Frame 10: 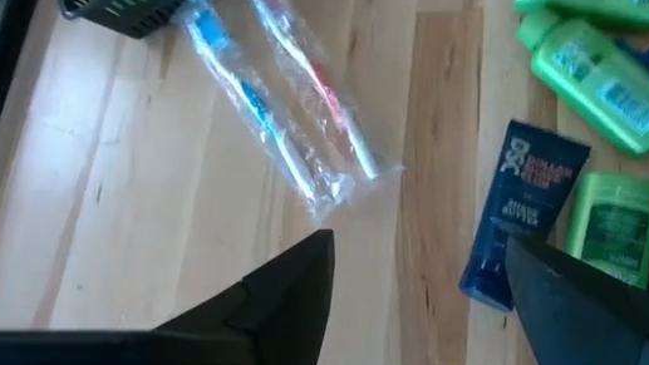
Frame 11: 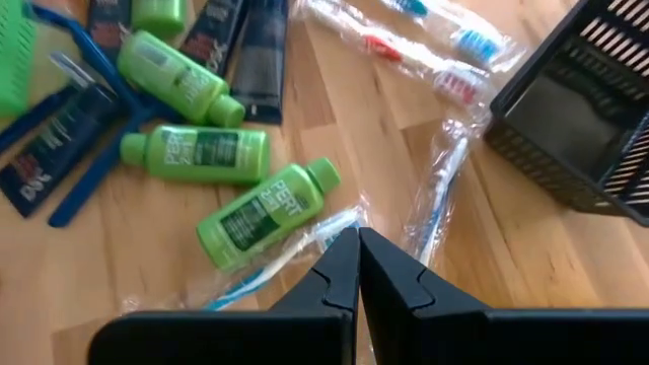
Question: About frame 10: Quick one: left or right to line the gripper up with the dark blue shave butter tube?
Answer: Right.

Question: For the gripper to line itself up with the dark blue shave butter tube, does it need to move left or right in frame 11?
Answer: Left.

